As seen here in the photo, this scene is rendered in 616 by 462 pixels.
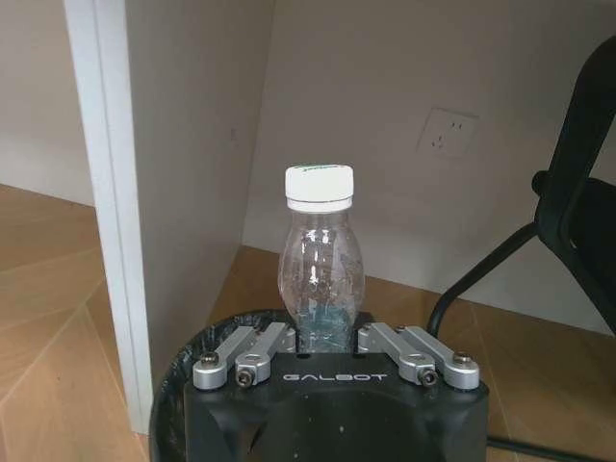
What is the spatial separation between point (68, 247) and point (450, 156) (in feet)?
2.65

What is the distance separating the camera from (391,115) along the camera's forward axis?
68.2 cm

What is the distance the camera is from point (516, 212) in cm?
76.4

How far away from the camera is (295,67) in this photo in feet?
2.16

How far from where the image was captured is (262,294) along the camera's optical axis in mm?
790

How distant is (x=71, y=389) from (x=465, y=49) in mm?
815

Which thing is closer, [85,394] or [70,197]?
[85,394]

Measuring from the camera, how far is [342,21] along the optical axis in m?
0.61

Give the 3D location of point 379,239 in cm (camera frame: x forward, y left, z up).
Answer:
(84.8, -17.1, -1.1)

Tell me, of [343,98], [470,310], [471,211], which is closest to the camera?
[343,98]

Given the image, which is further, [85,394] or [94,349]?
[94,349]

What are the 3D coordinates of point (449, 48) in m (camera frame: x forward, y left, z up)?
(0.615, -0.240, 0.306)

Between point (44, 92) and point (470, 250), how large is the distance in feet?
3.15

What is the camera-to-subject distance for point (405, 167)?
73.8cm

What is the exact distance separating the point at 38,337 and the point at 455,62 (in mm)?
831

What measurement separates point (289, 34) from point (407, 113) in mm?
248

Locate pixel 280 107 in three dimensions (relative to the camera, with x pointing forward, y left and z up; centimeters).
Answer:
(70.2, 4.3, 23.8)

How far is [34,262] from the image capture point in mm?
748

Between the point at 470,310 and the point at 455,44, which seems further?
the point at 470,310

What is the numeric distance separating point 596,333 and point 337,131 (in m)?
0.81

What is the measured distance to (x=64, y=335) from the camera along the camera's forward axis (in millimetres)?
630

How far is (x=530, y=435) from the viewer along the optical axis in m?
0.65

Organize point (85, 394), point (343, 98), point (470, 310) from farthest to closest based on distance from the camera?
1. point (470, 310)
2. point (343, 98)
3. point (85, 394)
